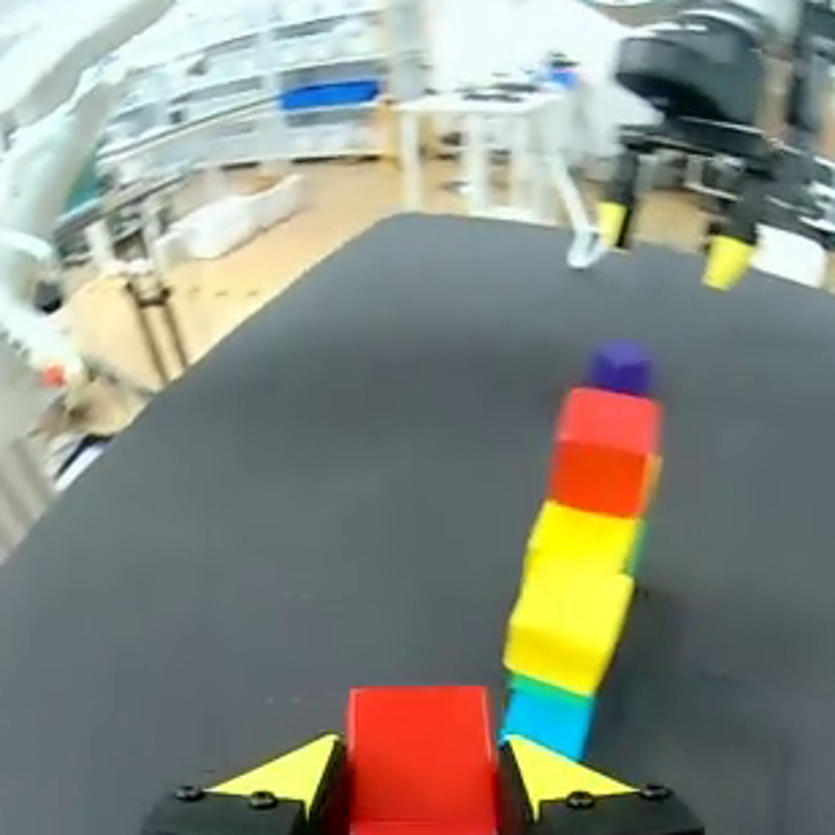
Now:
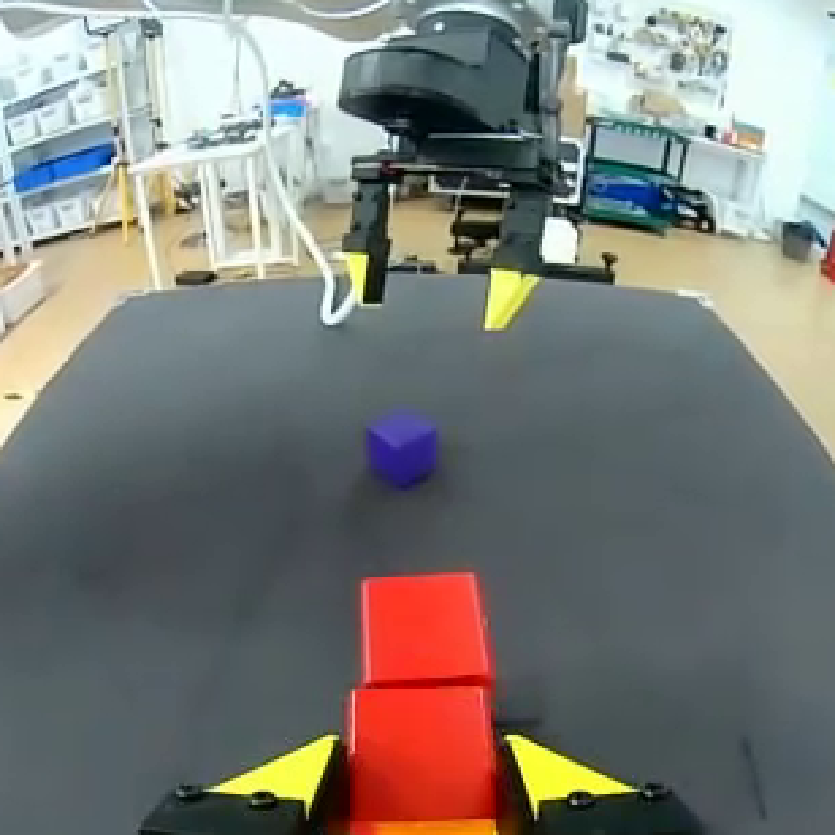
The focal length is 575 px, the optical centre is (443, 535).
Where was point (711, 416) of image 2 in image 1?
out of view
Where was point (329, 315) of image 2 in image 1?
[576, 260]
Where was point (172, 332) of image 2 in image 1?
[424, 249]
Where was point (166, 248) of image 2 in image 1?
[425, 187]
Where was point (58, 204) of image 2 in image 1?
[319, 128]
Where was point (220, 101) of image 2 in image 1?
[493, 60]
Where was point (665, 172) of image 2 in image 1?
out of view
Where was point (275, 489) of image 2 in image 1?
[503, 382]
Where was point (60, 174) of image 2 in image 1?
[325, 101]
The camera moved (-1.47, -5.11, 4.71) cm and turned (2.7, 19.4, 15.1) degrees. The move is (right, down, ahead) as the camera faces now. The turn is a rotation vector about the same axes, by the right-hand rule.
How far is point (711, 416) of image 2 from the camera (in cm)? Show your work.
Same point in image 1: out of view, so can't triangulate
Depth ≈ 41.1 cm
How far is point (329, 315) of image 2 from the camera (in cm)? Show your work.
Same point in image 1: (576, 260)
Lens distortion: too large to triangulate
Depth ≈ 49.3 cm
